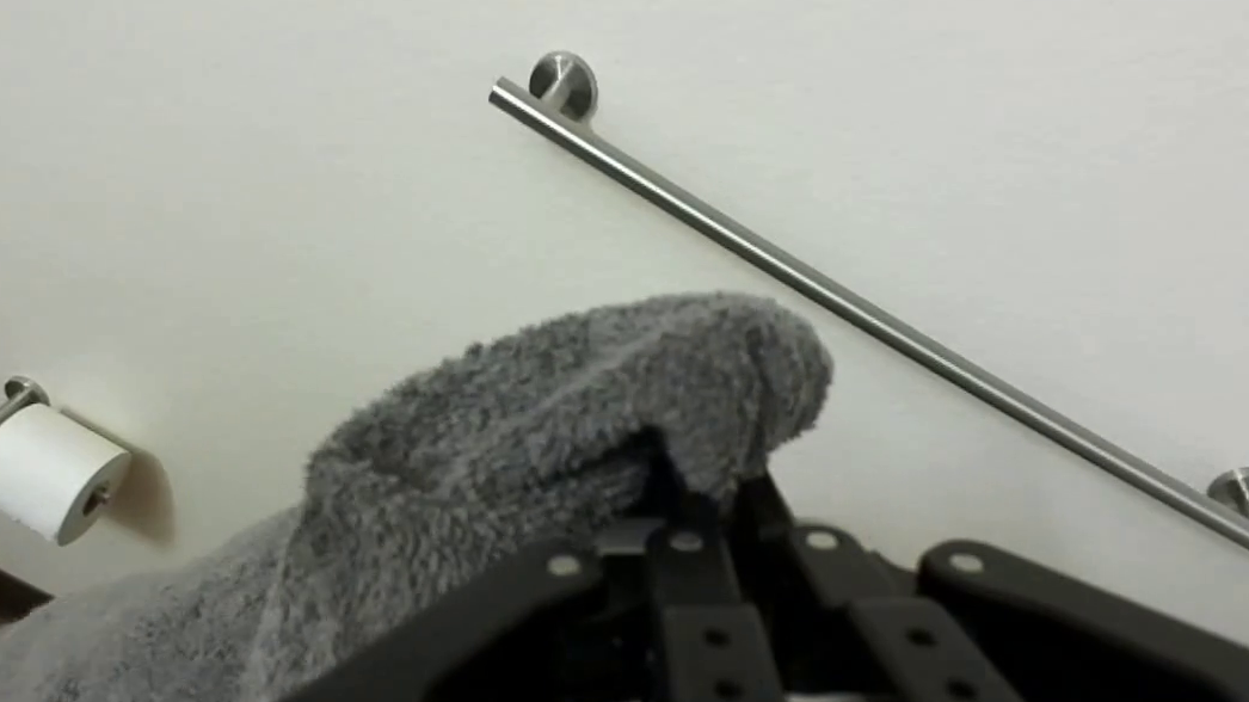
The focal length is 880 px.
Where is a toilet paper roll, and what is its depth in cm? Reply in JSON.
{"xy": [38, 475], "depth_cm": 90.0}
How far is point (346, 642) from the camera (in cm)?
15.7
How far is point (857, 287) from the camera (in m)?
0.653
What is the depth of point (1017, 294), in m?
0.624
